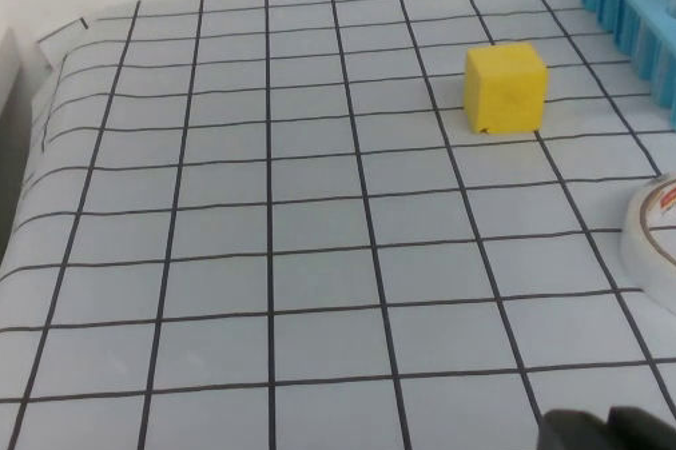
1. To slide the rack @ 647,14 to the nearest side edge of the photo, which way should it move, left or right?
Right.
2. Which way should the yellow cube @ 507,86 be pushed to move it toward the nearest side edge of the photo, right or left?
Right.
